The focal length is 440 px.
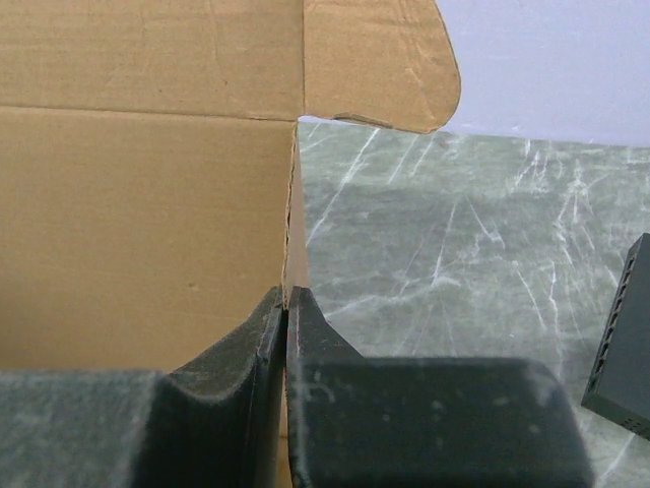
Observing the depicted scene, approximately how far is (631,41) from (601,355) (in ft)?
0.906

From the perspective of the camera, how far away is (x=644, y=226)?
0.406 metres

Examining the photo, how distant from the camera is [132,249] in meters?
0.201

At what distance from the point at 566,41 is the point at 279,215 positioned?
14.53 inches

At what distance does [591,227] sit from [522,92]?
0.150m

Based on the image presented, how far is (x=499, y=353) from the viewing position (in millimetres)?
341

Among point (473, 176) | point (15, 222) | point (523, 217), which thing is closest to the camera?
point (15, 222)

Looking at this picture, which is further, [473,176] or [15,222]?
[473,176]

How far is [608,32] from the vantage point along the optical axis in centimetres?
39.1

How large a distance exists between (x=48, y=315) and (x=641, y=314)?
0.396 m

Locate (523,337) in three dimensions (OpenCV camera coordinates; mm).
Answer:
(154, 72, 348)

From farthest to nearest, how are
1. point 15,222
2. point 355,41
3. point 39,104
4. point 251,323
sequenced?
point 15,222, point 39,104, point 355,41, point 251,323

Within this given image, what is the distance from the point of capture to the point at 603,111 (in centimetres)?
44.9

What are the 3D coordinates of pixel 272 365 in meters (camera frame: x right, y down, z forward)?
(-0.011, 0.025, 0.091)

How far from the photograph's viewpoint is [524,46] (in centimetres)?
41.4

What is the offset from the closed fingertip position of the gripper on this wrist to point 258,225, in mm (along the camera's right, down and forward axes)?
(-16, -26, 34)

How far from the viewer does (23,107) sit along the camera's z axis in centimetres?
16.7

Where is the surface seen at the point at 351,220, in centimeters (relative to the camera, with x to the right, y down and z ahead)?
(2.5, -2.3, 42.5)

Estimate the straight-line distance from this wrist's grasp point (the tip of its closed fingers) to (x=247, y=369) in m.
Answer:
0.073

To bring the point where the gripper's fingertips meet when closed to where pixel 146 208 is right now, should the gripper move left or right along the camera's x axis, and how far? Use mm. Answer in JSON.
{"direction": "left", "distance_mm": 66}

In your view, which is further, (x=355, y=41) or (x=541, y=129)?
(x=541, y=129)

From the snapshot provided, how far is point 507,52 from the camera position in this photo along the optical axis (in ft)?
1.381

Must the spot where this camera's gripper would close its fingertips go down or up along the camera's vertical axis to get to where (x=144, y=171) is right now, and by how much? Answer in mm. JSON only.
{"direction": "up", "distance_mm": 48}

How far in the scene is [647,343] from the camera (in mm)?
315

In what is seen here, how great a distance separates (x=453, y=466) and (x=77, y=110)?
0.603 feet

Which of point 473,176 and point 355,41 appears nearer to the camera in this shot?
point 355,41

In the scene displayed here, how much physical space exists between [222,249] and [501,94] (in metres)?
0.380
